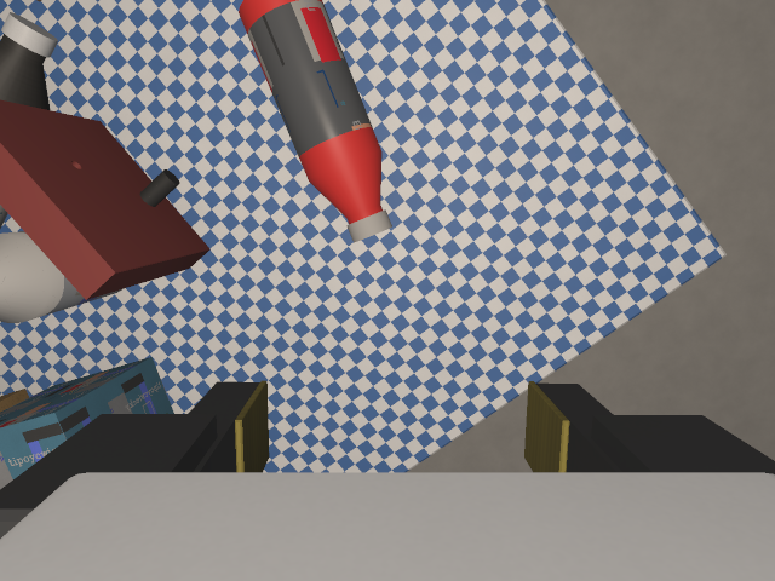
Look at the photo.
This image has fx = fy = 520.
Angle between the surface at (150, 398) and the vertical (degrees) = 0
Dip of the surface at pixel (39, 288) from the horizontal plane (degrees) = 59
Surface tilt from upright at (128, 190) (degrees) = 0
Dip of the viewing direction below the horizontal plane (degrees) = 78
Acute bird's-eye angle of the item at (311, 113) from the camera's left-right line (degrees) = 68
